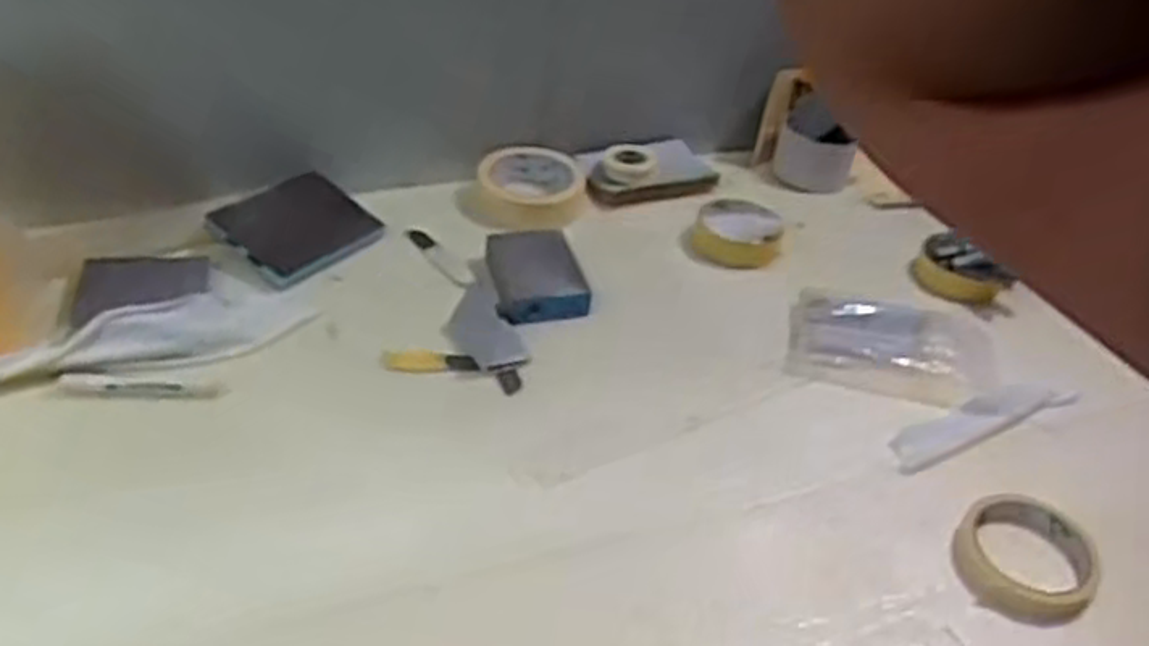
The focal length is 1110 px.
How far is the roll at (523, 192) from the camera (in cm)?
96.9
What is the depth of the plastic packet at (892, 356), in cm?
86.4
